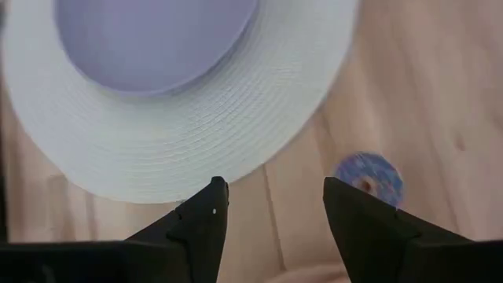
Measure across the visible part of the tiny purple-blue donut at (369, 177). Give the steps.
True span ≈ 4.1 cm
Edge pixels: (343, 159), (402, 188)
Span in the image = √((402 - 343)² + (188 - 159)²) = 66 px
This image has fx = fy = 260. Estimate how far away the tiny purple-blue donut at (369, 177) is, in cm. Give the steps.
Distance = focal length × true span / span in the image = 260 × 4.1 / 66 = 16.2 cm
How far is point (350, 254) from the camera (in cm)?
8.5
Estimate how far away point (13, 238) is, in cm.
25.8
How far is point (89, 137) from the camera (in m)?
0.247
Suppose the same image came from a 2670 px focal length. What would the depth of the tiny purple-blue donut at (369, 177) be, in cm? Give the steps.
Distance = focal length × true span / span in the image = 2670 × 4.1 / 66 = 165.9 cm
